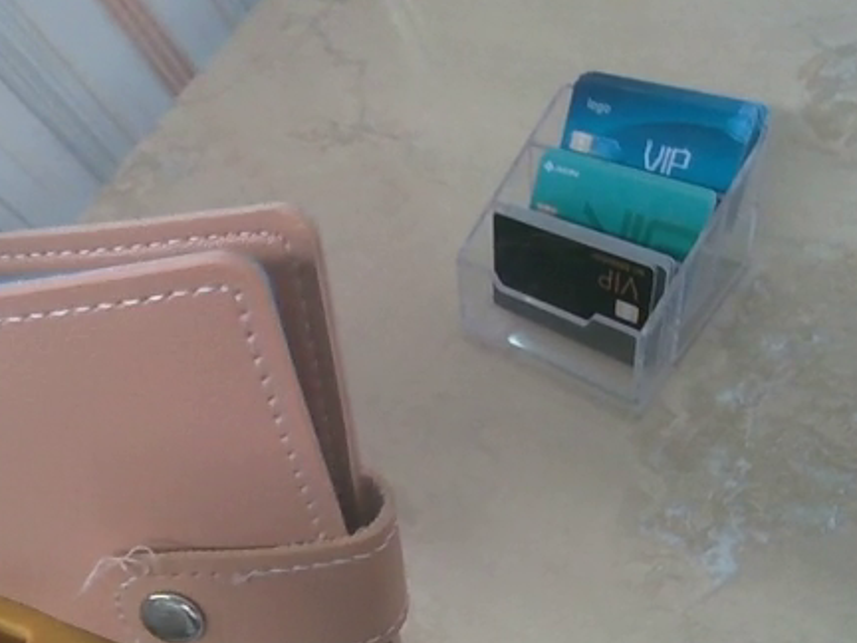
Input: Turn the image a quarter turn counterclockwise. Which of the teal credit card at pixel <657, 213> or the silver snap at pixel <173, 616> would then be further right?
(a) the teal credit card
(b) the silver snap
Output: b
Input: In a selfie-style mirrored version of this photo, is the silver snap at pixel <173, 616> on the left side?
(a) yes
(b) no
Output: b
Input: If a robot that mixes up left and right were told to grab the one on the right in this view, which of the teal credit card at pixel <657, 213> or the silver snap at pixel <173, 616> would it grab?
(a) the silver snap
(b) the teal credit card
Output: a
